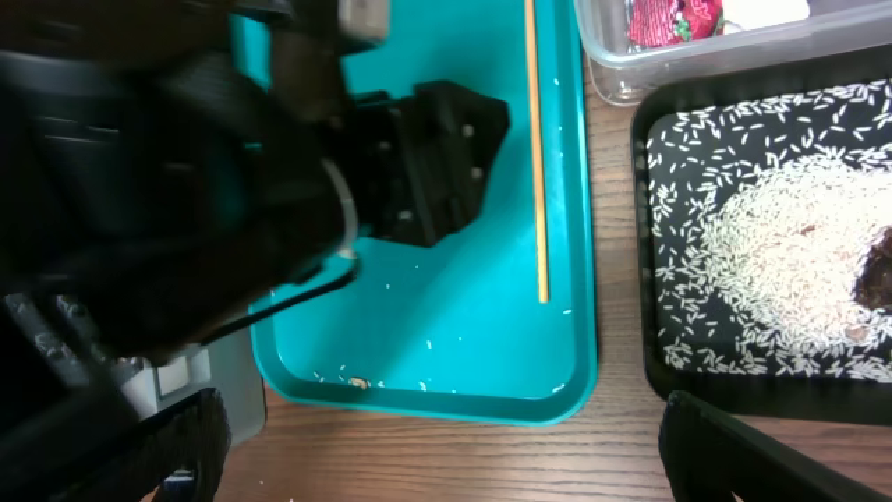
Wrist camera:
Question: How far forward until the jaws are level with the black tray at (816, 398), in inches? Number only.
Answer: 5.2

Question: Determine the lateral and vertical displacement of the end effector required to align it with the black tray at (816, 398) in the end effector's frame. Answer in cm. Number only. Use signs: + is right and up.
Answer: [21.8, -11.7]

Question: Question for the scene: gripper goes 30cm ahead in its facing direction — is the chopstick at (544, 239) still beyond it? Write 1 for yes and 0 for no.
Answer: 0

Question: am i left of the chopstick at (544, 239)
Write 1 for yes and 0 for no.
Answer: 1

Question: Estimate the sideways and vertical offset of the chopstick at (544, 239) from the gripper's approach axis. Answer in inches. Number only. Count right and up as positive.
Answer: [2.7, -2.1]

